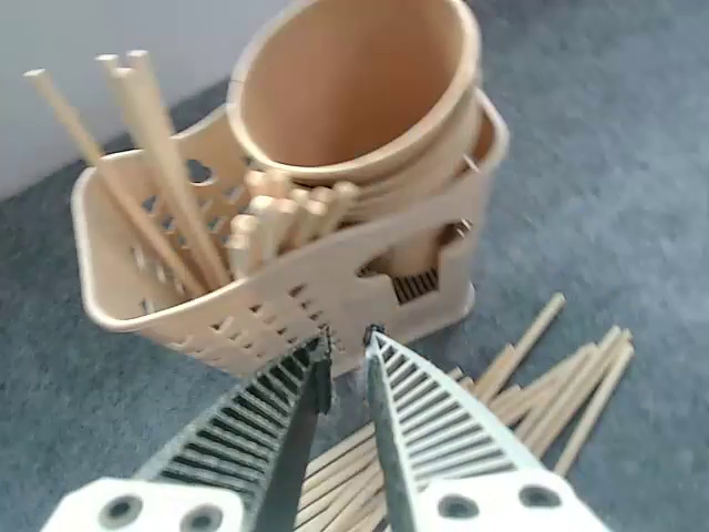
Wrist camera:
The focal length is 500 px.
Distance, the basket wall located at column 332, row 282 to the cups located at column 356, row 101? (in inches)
2.8
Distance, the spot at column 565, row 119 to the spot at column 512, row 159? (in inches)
1.9
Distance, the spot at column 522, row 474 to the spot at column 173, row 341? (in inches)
5.6
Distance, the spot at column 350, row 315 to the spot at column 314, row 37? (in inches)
4.7
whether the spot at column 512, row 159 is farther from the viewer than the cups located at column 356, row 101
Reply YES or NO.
YES
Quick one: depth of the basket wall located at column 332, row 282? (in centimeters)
19.4
